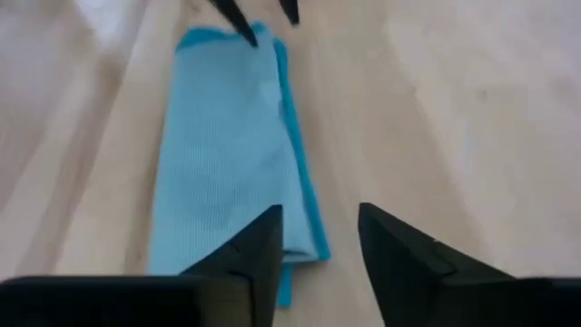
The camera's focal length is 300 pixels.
For alignment with the blue towel at pixel (x=232, y=171), the direction of travel is left.
Relative to the camera, the blue towel at pixel (x=232, y=171) sits at a depth of 0.184 m.
